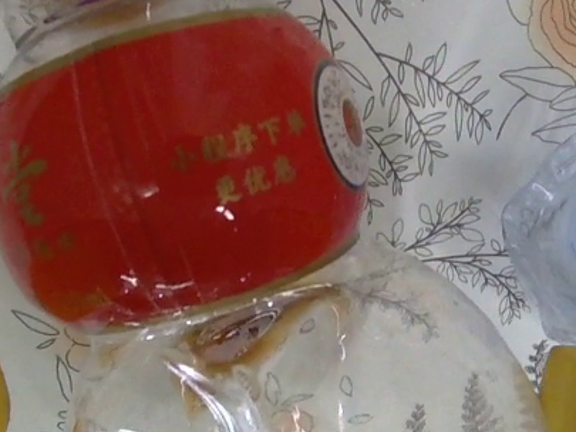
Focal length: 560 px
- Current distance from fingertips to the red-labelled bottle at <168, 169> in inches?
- approximately 1.9 in
